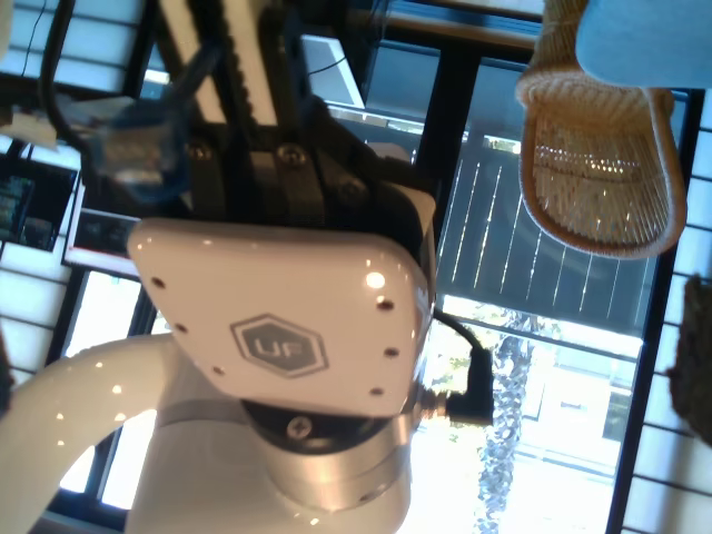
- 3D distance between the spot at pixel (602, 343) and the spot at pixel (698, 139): 0.76 m.
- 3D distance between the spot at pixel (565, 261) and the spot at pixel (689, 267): 0.48 m.
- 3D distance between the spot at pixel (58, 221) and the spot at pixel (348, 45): 1.08 m.
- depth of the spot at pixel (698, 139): 2.15 m.
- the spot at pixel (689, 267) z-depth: 2.14 m.
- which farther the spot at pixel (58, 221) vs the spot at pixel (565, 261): The spot at pixel (565, 261).
